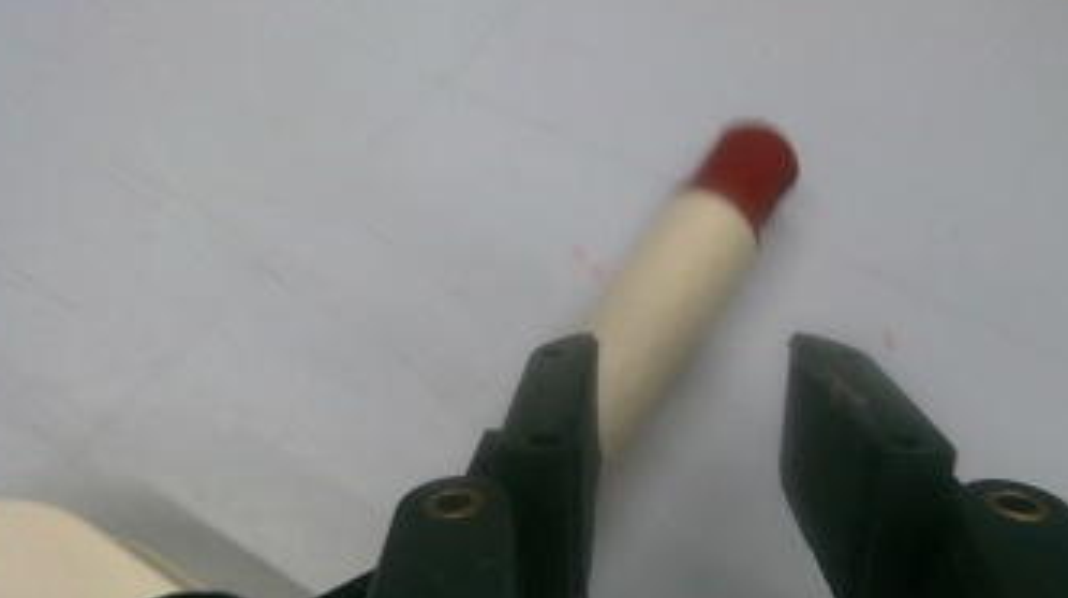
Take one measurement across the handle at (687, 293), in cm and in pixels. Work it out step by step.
Physical size ~ 2.2 cm
Endpoints: (632, 255), (717, 314)
Size in the image = sqrt((717 - 632)**2 + (314 - 255)**2) = 103 px
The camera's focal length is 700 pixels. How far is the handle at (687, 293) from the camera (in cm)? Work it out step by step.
Depth = focal length * physical size / size in the image = 700 * 2.2 / 103 = 15.0 cm
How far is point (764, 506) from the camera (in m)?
0.143
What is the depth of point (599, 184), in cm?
17.8
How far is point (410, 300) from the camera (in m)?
0.158
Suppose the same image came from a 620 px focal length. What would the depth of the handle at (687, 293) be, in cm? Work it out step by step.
Depth = focal length * physical size / size in the image = 620 * 2.2 / 103 = 13.2 cm
